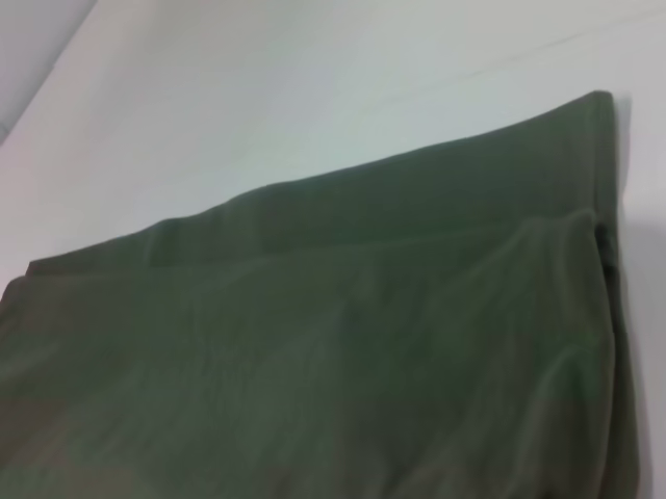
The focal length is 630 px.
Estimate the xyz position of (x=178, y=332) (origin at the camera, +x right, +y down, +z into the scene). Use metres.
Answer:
(-0.103, 0.052, 0.405)

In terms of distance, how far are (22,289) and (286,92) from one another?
0.975 feet

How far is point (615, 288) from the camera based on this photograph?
258 millimetres

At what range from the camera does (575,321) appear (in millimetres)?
257

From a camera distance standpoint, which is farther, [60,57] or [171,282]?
[60,57]

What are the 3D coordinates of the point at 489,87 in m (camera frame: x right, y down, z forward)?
(0.089, -0.097, 0.377)

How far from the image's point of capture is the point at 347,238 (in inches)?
14.43

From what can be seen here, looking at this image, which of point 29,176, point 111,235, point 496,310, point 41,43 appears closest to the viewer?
point 496,310

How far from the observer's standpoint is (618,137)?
30.1 cm

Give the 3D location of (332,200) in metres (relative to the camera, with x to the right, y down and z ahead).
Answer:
(-0.004, -0.032, 0.396)

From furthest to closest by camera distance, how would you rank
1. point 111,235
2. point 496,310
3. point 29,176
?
point 29,176
point 111,235
point 496,310

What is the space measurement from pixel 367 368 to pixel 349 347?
0.018 meters

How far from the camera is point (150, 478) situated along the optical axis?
34.2cm

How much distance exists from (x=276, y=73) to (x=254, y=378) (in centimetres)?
30.8

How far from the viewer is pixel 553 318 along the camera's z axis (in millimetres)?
263

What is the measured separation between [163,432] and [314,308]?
0.111 m

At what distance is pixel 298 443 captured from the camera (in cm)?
29.9

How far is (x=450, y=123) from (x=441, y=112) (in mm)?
14

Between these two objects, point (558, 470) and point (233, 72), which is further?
point (233, 72)

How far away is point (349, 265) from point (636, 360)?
0.524 feet

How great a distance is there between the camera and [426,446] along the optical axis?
0.856ft

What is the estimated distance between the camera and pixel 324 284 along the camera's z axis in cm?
35.4
